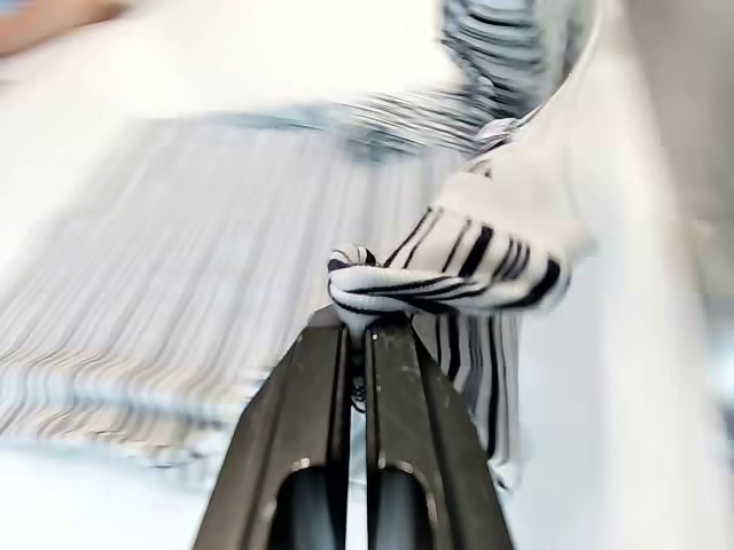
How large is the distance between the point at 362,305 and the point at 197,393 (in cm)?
16.2

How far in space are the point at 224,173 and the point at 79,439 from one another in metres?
0.233

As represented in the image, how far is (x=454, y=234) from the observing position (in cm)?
9.0

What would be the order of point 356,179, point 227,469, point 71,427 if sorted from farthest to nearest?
point 356,179 > point 71,427 > point 227,469

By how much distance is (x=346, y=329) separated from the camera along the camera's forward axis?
79mm

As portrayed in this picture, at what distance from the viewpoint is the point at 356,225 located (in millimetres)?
260

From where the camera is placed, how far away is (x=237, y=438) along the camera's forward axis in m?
0.059

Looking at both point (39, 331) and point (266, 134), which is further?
point (266, 134)

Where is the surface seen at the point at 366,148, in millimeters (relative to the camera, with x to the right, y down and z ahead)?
(-3, -130, 309)

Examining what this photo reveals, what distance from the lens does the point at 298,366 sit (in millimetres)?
68

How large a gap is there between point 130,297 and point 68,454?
10.5cm

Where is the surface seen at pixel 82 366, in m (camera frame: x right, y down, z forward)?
(-0.180, 0.045, 0.217)

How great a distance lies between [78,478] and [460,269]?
229 mm

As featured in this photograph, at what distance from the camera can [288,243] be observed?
25.9 centimetres

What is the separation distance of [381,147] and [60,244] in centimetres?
28.8

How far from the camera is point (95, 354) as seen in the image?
22.3 centimetres

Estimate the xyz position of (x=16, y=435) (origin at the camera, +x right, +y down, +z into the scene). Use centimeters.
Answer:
(-20.8, 8.4, 20.1)

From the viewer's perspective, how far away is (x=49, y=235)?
0.306 meters

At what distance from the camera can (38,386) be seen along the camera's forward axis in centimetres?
21.4

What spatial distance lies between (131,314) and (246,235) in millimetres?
95

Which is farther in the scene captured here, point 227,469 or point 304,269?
point 304,269

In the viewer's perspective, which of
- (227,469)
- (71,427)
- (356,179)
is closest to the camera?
(227,469)

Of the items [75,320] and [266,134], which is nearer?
[75,320]
